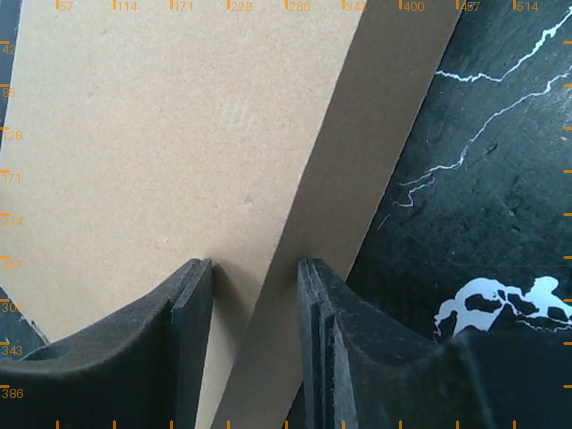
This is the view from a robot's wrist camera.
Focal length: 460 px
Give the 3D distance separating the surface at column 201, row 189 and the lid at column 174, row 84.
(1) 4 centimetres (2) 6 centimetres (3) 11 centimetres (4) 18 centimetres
1
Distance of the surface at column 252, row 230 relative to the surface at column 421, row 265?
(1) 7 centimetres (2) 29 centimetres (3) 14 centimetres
1
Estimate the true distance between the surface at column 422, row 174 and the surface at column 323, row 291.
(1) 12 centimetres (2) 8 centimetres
2
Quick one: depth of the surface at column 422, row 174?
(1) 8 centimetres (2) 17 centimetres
2
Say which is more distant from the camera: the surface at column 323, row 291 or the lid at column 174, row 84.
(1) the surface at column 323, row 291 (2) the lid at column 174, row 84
2
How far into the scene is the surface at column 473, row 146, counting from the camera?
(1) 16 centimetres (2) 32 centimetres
1
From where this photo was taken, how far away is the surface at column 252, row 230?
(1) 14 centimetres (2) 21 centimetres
1
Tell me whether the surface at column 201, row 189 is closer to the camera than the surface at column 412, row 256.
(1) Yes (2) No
1
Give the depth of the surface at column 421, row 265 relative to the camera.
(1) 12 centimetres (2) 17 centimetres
2
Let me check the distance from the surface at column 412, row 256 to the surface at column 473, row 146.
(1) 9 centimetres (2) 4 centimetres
2
